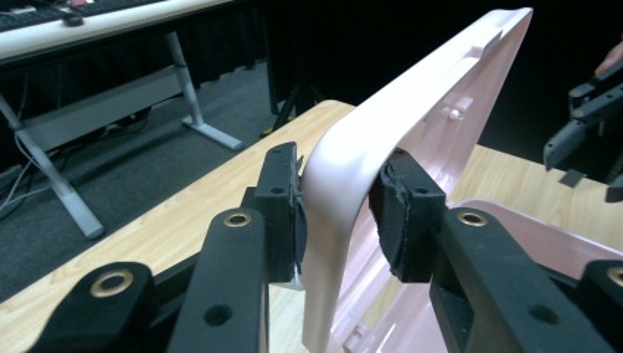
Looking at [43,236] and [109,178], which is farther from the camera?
[109,178]

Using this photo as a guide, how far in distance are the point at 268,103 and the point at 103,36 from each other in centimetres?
122.2

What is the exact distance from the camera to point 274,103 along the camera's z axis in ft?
5.436

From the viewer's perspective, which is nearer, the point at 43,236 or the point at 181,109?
the point at 43,236

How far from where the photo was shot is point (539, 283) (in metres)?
0.054

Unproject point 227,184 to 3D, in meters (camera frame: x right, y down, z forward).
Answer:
(-0.139, 0.013, 0.525)

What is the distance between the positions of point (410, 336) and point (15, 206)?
1863mm

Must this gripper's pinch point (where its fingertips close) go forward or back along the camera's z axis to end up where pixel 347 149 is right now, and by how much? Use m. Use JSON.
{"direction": "back", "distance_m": 0.018}

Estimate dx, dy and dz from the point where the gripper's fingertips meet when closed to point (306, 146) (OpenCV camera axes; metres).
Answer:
(-0.019, -0.064, 0.485)

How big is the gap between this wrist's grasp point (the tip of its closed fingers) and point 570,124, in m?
0.254

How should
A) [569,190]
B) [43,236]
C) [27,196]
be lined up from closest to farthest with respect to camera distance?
[569,190], [43,236], [27,196]

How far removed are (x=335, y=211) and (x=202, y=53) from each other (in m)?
2.407

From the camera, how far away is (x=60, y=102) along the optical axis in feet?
5.182

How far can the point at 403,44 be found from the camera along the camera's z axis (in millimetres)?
1120

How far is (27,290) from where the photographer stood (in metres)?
0.388

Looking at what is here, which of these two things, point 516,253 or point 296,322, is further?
point 296,322

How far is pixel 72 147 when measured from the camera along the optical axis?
1.768 m

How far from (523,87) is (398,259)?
104.5 centimetres

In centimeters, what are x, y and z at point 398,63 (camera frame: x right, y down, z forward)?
(32.1, -41.5, 117.1)

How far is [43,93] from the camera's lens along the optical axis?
150.5 centimetres

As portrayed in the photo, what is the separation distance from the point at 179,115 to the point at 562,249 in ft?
6.928

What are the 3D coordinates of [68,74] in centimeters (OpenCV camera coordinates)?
(-121.8, -51.3, 158.3)

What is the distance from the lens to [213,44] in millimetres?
2250

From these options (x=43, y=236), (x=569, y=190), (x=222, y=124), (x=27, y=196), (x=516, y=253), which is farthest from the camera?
(x=222, y=124)

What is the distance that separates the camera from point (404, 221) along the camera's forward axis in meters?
0.079

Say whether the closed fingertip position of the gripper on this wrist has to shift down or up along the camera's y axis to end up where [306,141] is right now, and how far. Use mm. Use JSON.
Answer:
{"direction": "up", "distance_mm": 74}

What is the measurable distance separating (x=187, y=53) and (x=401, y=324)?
7.393 feet
